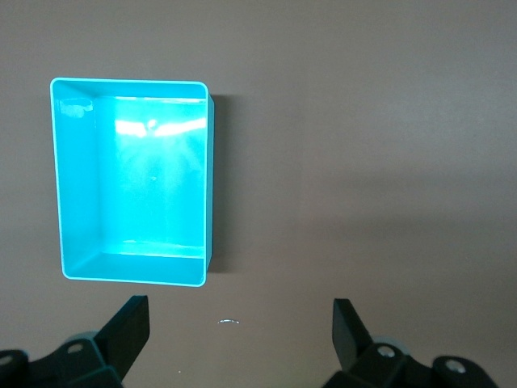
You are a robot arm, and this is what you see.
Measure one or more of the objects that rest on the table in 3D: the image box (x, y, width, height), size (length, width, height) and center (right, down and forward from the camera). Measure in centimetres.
- blue plastic bin: [50, 78, 164, 208]; [32.6, 25.1, 9.4]; [-19.9, -1.9, 54.4] cm

